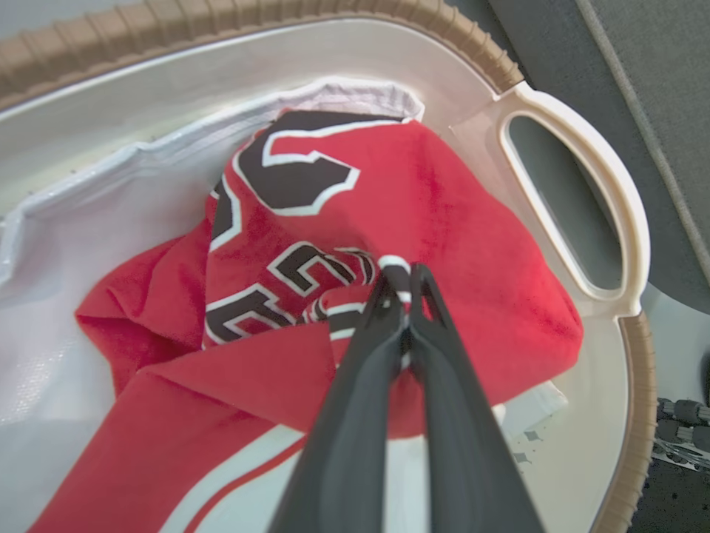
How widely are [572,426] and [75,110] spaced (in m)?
0.230

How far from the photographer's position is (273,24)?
0.108 metres

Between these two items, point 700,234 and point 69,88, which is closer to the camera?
point 69,88

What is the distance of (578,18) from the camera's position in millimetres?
226

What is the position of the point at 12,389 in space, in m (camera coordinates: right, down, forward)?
(-0.123, 0.044, 0.139)

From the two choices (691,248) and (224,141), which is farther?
(691,248)

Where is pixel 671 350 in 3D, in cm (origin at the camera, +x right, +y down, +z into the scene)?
(42.3, 11.4, 43.2)

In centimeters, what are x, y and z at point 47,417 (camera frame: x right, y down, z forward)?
(-11.8, 5.8, 14.8)

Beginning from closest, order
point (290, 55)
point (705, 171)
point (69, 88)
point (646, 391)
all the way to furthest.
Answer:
point (69, 88)
point (290, 55)
point (646, 391)
point (705, 171)

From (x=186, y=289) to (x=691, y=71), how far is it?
31.2 cm

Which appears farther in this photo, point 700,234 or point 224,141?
point 700,234

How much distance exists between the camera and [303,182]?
0.113m

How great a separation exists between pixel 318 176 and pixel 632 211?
0.388 feet

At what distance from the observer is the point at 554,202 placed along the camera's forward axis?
35.4 cm

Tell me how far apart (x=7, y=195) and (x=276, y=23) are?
0.290 ft

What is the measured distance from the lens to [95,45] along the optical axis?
3.37 inches

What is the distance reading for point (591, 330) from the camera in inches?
6.57

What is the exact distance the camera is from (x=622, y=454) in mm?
149

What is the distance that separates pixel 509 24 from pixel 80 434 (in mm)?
384

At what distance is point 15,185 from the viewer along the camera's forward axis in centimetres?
10.1

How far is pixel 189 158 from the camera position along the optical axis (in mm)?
132

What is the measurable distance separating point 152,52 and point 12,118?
3.5 centimetres

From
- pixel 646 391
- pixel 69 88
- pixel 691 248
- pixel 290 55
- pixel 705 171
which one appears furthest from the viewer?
pixel 691 248
